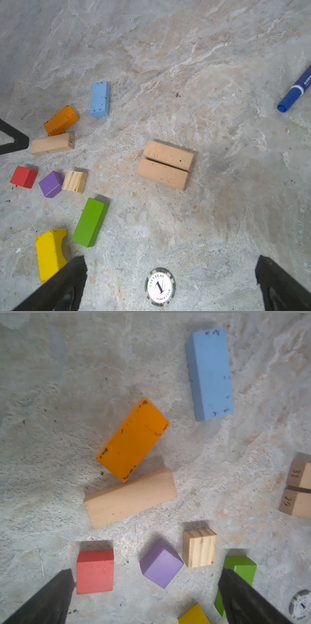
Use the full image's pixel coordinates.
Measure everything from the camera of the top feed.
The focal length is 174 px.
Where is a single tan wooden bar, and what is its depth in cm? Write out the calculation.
Location: (52, 144)
Endpoints: (30, 148), (74, 140)
Size in the image = √((74 − 30)² + (148 − 140)²) = 45 px
Real size ≈ 8.0 cm
Distance = focal length × real size ÷ size in the image = 174 × 8.0 ÷ 45 = 30.9 cm
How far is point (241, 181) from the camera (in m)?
0.25
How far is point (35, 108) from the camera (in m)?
0.36
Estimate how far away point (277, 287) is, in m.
0.07
